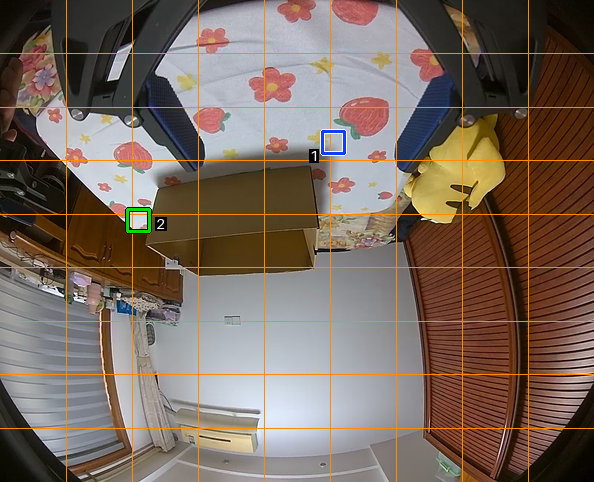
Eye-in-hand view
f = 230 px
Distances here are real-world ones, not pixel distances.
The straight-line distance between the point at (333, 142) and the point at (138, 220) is 0.51 m.
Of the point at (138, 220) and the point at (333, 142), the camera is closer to the point at (333, 142).
